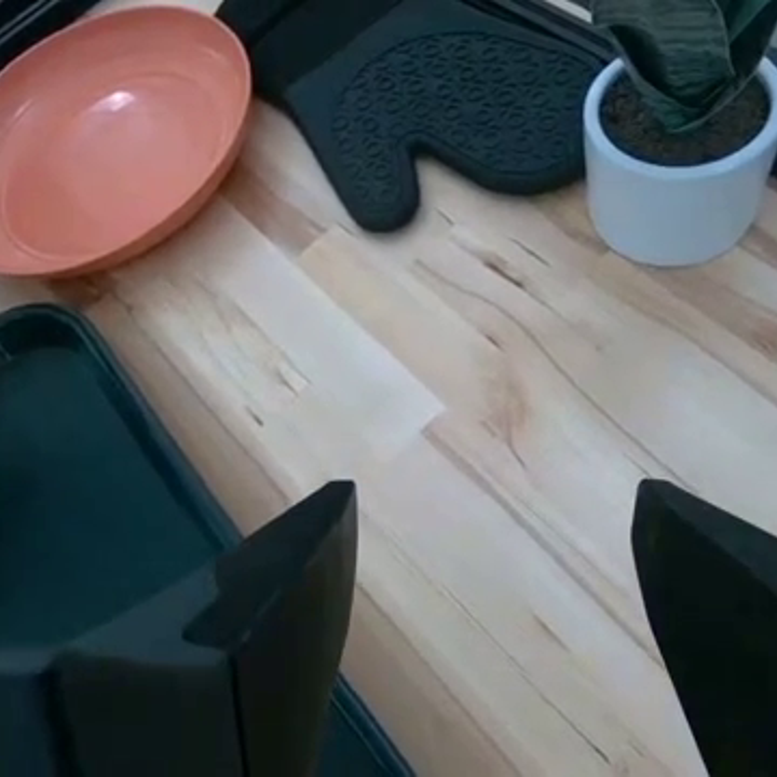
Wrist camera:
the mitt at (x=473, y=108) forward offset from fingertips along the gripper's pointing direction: 40.0 centimetres
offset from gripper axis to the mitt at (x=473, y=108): right 2.0 centimetres / up 6.8 centimetres
